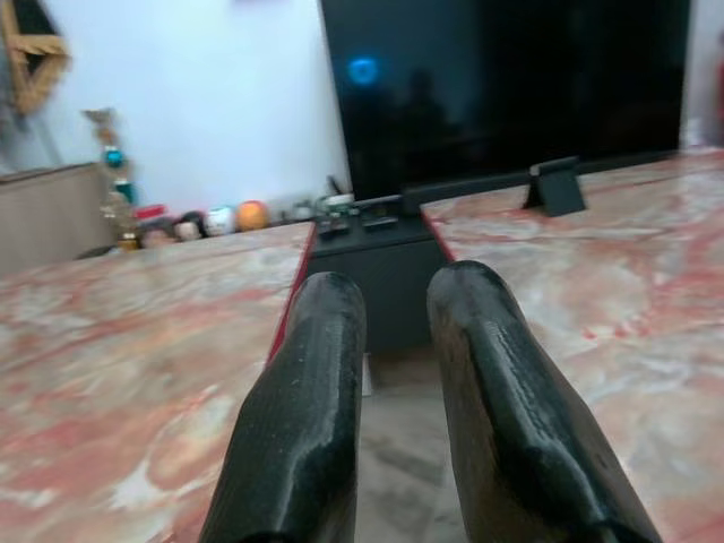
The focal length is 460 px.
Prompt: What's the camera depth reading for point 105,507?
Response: 11.0 inches.

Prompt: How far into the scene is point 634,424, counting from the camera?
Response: 10.7 inches.

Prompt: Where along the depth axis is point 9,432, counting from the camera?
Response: 14.9 inches.

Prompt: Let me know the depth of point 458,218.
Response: 29.8 inches.

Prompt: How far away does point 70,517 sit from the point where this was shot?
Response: 11.0 inches.

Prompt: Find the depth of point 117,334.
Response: 21.3 inches.

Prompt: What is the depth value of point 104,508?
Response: 11.1 inches.

